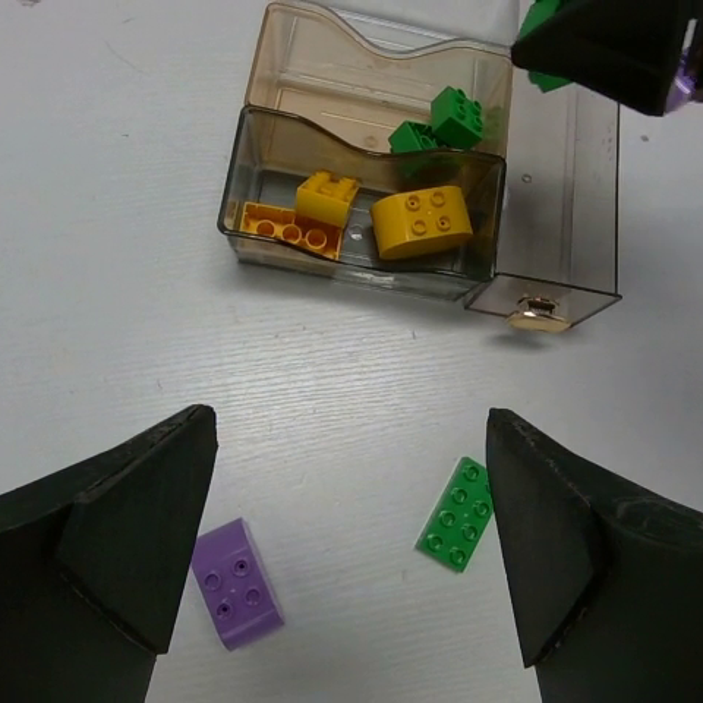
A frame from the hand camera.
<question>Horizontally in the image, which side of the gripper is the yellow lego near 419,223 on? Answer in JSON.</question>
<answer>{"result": "right"}</answer>
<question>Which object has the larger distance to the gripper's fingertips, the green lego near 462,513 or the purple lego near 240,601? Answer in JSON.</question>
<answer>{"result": "green lego"}</answer>
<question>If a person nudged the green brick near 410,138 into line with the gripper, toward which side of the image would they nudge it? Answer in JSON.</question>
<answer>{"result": "left"}</answer>
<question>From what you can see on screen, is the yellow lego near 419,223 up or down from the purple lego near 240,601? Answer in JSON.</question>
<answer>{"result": "up"}</answer>
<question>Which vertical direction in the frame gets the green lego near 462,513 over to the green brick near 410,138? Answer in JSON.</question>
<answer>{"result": "up"}</answer>
